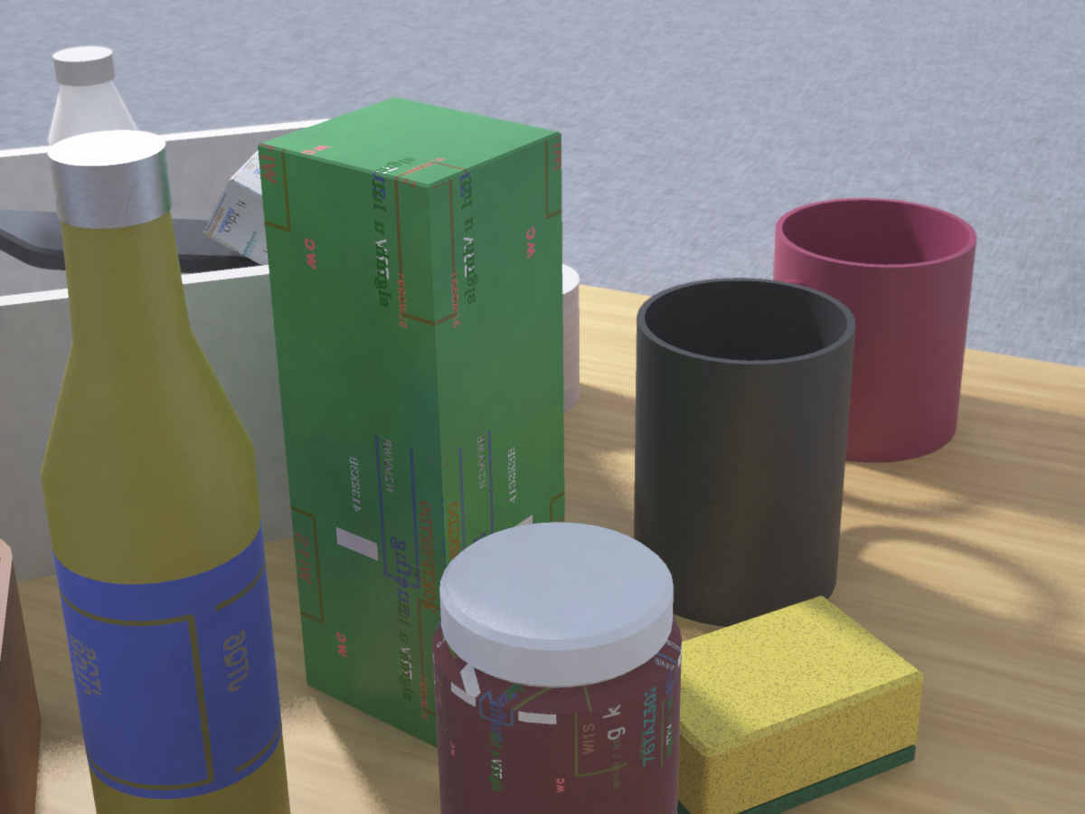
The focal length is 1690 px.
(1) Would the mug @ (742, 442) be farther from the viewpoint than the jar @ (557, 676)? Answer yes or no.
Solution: yes
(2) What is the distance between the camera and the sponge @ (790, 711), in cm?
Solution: 54.0 centimeters
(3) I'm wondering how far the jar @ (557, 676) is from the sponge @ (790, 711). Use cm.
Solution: 13.4 centimeters
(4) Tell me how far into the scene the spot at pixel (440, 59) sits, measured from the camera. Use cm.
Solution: 415.5 centimeters
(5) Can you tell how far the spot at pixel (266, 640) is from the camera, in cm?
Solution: 50.5 centimeters
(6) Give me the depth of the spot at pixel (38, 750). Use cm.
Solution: 58.4 centimeters
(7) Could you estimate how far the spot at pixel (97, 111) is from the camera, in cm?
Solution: 87.6 centimeters
